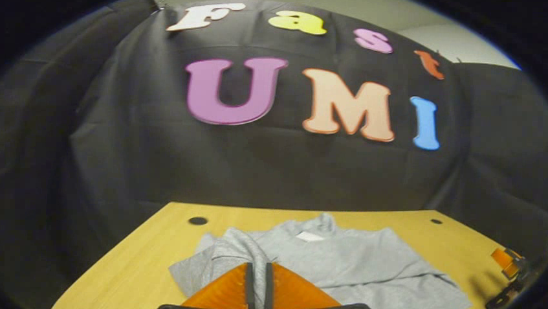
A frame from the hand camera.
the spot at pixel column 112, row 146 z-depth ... 21.6 in
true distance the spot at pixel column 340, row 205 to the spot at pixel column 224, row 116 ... 20.1 in
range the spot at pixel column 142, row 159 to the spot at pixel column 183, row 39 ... 19.5 in
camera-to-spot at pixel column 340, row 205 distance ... 26.6 in
